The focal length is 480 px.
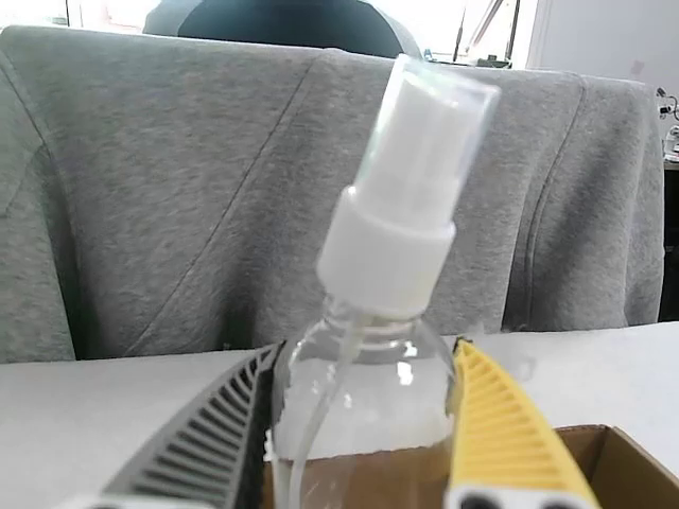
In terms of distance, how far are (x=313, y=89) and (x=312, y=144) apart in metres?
0.033

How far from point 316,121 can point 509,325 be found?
240mm

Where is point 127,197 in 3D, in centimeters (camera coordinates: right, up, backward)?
(-13.5, 3.7, -30.3)

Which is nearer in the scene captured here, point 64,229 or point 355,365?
point 355,365

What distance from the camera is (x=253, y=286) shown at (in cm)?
33.9

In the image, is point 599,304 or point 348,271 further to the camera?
point 599,304

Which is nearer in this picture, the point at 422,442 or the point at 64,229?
the point at 422,442

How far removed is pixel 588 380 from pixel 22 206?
1.242 feet

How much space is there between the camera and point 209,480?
0.080 meters

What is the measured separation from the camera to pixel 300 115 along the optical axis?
0.978 ft

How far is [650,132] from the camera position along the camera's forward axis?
14.77 inches

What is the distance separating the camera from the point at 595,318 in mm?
394

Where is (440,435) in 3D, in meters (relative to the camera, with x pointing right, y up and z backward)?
(0.020, -0.036, -0.097)

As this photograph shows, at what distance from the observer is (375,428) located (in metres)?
0.095

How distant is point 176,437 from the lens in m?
0.086

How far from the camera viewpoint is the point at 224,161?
0.303 m

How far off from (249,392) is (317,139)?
0.229m
